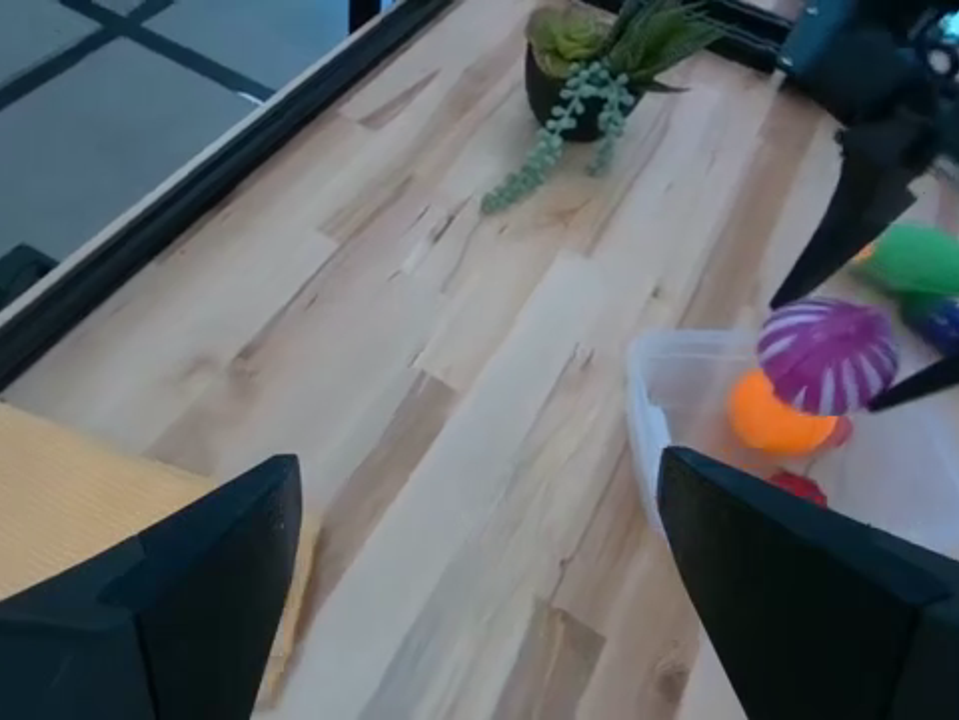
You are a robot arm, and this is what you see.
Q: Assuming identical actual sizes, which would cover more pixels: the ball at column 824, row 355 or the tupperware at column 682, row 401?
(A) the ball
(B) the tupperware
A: (A)
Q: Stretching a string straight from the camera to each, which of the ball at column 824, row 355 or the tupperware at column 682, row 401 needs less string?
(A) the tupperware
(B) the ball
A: (B)
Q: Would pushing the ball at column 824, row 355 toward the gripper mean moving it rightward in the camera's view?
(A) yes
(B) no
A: (B)
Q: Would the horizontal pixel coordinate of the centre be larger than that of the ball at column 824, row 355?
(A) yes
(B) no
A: (B)
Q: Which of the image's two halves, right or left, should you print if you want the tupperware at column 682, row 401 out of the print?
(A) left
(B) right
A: (A)
